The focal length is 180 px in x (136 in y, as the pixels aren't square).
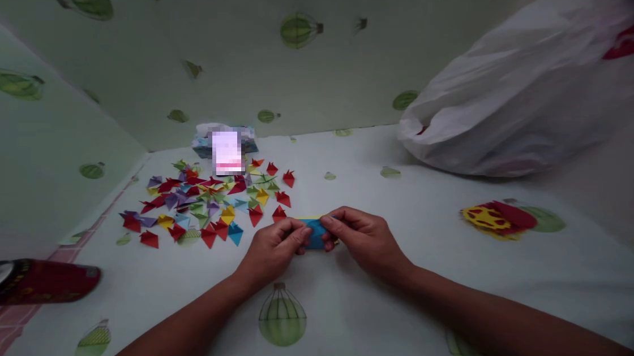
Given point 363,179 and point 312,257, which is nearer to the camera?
point 312,257

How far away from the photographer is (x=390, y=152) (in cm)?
50.9

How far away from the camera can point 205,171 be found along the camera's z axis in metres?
0.44

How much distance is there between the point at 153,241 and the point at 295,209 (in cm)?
28.8

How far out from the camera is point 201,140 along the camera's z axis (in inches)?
17.80

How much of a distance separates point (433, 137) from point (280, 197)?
32.8 centimetres

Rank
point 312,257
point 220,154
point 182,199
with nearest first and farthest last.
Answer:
point 312,257 → point 182,199 → point 220,154

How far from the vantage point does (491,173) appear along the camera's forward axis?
41.5 centimetres

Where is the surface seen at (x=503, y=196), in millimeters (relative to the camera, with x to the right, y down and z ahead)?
(340, 50, 406)

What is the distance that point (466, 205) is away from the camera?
1.253 ft

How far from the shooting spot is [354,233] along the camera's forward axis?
0.22 m

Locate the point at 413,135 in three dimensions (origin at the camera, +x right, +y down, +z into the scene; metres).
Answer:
(0.176, -0.105, 0.393)

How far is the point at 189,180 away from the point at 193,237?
20.9cm

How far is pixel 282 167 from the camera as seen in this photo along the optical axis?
1.494 ft

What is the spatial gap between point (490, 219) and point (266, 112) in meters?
0.57

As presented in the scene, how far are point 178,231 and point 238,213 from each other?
0.13 metres

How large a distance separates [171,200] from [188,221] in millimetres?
87

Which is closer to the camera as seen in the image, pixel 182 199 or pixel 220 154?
pixel 182 199

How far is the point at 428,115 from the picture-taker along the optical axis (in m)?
0.40

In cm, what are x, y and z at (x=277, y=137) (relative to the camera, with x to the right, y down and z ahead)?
(-12.8, -16.8, 56.6)

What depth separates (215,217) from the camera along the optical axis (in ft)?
1.05

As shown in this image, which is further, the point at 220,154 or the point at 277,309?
the point at 220,154

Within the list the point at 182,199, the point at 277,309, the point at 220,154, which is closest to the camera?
the point at 277,309
